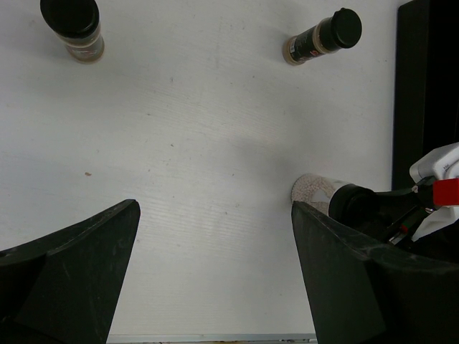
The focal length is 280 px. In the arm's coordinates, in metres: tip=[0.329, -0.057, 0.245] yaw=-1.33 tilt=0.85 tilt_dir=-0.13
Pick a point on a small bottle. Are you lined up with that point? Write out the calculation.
Small bottle: pixel (338, 32)
Where the gripper would land if lowered vertically: (153, 170)
Error right in the image ~ 0.184 m
Error up in the image ~ 0.153 m
Image right, in the arm's axes = (cos(yaw), sin(yaw)) = (cos(-1.33), sin(-1.33)) = (0.238, -0.971)
Image up, in the arm's axes = (-sin(yaw), cos(yaw)) = (0.971, 0.238)
Move = error right * image right + error up * image up = 0.184 * (0.238, -0.971) + 0.153 * (0.971, 0.238) = (0.192, -0.142) m
Goal = tip + move = (0.329, -0.057) + (0.192, -0.142) = (0.521, -0.199) m
Distance to move = sqrt(0.192**2 + (-0.142)**2) = 0.239 m
Lined up (within 0.02 m)? 0.239 >= 0.02, so no
